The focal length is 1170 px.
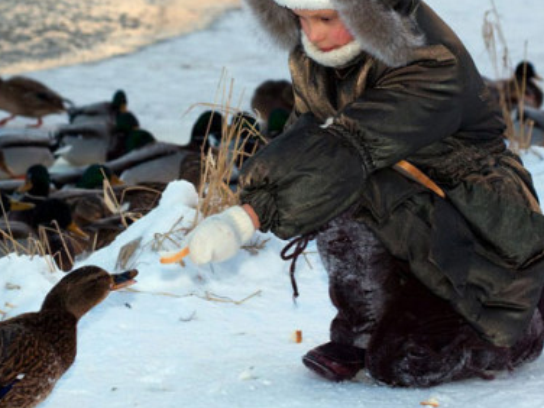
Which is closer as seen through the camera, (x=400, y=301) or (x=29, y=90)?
(x=400, y=301)

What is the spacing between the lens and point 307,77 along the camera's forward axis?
3.01m

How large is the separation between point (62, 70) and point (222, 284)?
6075 millimetres

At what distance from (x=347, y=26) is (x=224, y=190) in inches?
66.6

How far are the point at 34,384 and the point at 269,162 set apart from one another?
29.7 inches

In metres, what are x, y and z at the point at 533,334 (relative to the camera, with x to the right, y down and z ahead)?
(0.69, 0.34, 3.12)

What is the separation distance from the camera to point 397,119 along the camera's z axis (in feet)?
9.00

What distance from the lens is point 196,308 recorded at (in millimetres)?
3659

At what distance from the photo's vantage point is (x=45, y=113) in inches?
328

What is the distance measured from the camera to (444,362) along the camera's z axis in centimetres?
304

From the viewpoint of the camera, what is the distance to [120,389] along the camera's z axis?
3.11 meters

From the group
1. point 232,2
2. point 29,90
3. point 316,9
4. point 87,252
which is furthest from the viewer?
point 232,2

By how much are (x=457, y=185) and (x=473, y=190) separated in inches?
1.9

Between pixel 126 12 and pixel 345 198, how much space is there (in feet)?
30.4

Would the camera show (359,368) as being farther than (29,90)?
No

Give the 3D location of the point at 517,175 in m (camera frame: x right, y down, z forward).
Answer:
(0.63, -0.07, 3.01)

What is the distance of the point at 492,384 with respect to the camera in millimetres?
3063

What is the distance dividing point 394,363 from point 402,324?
10 centimetres

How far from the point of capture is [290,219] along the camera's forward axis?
2728 millimetres

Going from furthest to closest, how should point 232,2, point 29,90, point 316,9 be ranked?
point 232,2 → point 29,90 → point 316,9

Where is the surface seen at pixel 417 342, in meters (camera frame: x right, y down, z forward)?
(0.37, 0.36, 3.03)

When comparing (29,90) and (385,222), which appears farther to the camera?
(29,90)

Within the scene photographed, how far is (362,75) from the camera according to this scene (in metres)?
2.86
